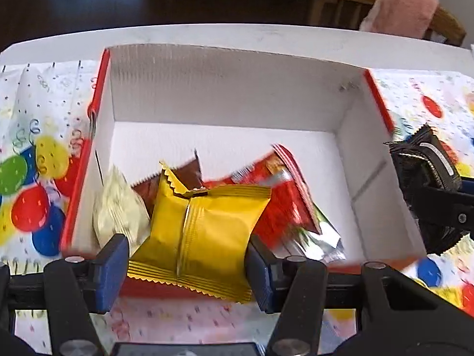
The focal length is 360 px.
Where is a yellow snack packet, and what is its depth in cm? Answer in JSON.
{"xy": [195, 244], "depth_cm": 14.3}
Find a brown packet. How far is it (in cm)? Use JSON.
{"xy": [193, 172], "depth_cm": 33.4}
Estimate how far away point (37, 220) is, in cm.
33.8
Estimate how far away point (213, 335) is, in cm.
28.6
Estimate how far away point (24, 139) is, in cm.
39.5
